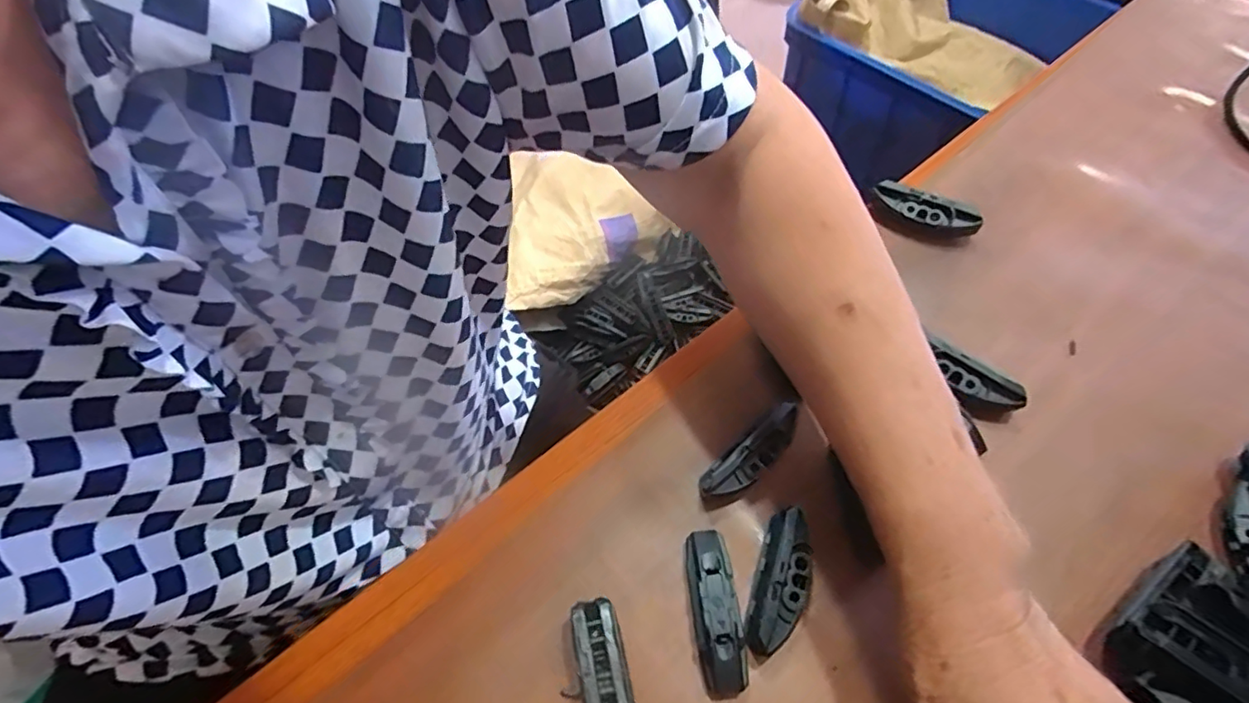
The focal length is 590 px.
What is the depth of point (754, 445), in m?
0.315
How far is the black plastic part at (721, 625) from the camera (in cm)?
28.9
